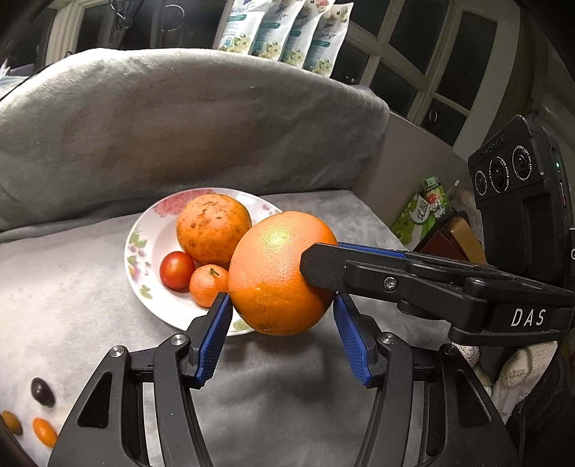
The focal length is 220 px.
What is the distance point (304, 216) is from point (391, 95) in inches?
67.24

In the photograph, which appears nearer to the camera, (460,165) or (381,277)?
(381,277)

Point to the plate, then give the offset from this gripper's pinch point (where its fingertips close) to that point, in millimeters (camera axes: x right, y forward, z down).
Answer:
(143, 251), offset (-130, 45, -23)

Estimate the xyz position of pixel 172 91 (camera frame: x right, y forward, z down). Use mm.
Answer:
(-109, 161, -145)

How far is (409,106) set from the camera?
137.5 centimetres

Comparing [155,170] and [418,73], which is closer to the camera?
[155,170]

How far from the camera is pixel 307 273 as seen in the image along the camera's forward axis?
94mm

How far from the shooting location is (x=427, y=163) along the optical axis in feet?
1.728

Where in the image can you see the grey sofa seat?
(90, 305)

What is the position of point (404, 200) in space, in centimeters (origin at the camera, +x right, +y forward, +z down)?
(39.0, 62.6, -12.3)

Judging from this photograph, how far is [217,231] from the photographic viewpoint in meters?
0.175

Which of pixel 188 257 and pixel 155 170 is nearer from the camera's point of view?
pixel 188 257

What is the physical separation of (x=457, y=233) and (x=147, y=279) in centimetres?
76.5

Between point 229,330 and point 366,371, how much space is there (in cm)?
11.0

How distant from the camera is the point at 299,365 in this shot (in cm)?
16.3

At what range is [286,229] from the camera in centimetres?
11.1

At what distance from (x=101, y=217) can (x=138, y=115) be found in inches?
5.47

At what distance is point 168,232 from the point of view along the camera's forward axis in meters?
0.211

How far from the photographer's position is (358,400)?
0.474ft
